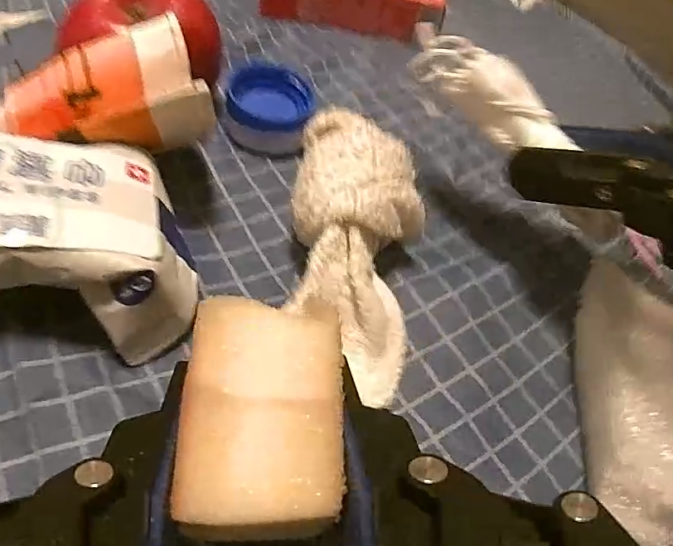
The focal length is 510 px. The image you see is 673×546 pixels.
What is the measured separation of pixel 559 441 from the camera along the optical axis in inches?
5.84

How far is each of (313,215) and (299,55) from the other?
0.512 ft

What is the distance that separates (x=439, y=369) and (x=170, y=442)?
0.09 metres

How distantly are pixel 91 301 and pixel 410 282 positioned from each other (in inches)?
4.09

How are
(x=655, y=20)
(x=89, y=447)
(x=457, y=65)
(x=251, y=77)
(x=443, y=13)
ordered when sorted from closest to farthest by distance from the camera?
(x=89, y=447), (x=457, y=65), (x=251, y=77), (x=443, y=13), (x=655, y=20)

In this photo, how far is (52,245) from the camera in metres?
0.11

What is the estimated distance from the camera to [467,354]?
0.530 feet

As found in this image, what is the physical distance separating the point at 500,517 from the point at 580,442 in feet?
0.32

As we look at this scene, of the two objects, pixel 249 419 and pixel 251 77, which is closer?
pixel 249 419

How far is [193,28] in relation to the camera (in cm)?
18.0

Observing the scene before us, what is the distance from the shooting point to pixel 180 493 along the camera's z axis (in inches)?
3.20

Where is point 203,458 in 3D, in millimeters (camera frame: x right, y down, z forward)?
(-23, 34, 85)

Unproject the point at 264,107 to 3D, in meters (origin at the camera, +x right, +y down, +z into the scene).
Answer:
(-0.030, -0.071, 0.208)

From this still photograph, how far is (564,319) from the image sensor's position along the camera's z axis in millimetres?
182

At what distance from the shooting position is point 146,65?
140mm

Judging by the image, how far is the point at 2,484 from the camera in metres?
0.10

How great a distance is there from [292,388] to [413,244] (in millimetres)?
102

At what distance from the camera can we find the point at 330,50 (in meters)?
0.28

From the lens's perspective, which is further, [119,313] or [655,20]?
[655,20]

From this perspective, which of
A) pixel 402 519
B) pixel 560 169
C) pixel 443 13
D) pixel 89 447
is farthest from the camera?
pixel 443 13

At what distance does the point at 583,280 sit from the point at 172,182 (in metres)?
0.17

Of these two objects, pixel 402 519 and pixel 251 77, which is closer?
pixel 402 519

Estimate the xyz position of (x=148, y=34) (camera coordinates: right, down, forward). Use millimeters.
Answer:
(-57, -76, 140)
